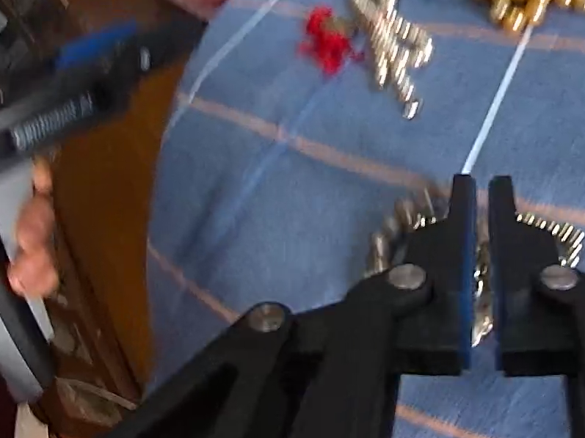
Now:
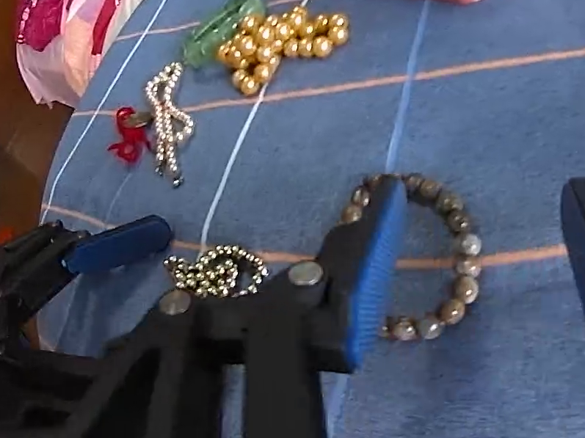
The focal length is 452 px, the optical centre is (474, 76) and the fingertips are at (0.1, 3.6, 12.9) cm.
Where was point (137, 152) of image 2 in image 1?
[338, 62]
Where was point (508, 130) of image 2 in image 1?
out of view
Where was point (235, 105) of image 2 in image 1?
[489, 40]
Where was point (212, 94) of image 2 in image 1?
[452, 21]
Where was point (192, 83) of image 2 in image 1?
[420, 2]
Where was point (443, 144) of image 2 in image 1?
out of view
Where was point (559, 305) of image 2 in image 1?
out of view
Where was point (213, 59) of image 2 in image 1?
out of view
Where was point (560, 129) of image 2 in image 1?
out of view
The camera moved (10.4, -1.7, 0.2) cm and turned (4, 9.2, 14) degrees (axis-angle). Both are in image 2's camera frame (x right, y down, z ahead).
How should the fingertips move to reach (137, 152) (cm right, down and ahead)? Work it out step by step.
Match in image 1: (338, 62)
Lens distortion: too large to triangulate
Depth by eye ≈ 22.3 cm
Right of the camera ≈ -21.2 cm
Down from the camera ≈ 4.8 cm
Offset = (right, down, depth) - fingertips = (-21.2, 4.8, 22.3) - (0.1, 3.6, 12.9) = (-21.3, 1.2, 9.4) cm
Is that point where the fingertips would close? no
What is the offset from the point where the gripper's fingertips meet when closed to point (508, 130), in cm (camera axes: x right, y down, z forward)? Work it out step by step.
Match in image 1: out of view, so can't triangulate
Depth by eye ≈ 17.3 cm
Right of the camera = (x - centre x) · depth / focal length = (508 - 474) · 17.3 / 452 = 1.3 cm
Down from the camera = (y - centre y) · depth / focal length = (130 - 76) · 17.3 / 452 = 2.1 cm
Offset = (right, down, depth) - fingertips = (1.3, 2.1, 17.3) - (0.1, 3.6, 12.9) = (1.2, -1.5, 4.4) cm
Is that point where the fingertips would close? no
